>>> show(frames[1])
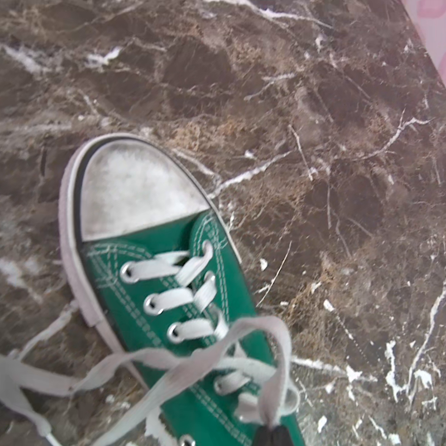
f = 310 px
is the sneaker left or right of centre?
Left
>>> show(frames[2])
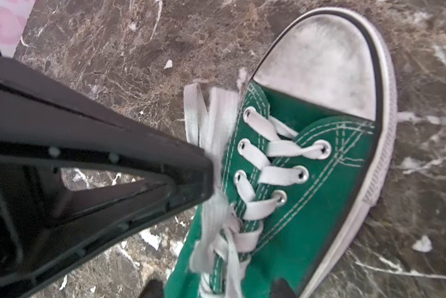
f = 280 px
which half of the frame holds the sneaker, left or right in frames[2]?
Right
